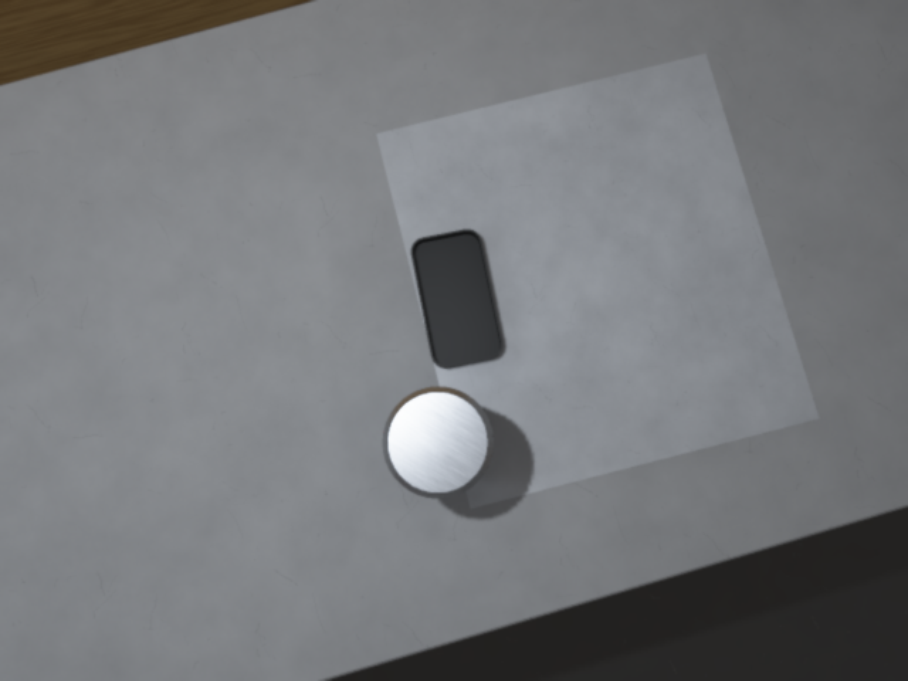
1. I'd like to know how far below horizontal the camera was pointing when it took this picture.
83 degrees.
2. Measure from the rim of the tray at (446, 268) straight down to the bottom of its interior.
0.011 m.
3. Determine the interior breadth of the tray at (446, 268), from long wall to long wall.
0.052 m.
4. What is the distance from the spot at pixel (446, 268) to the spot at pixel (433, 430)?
0.172 m.
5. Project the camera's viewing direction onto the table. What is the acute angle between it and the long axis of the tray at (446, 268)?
10 degrees.
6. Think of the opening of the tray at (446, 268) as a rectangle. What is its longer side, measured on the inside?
0.098 m.
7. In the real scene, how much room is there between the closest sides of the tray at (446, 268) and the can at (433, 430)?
0.019 m.
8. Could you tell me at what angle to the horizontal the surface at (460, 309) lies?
0 degrees.
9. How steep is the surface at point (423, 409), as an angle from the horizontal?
0 degrees.
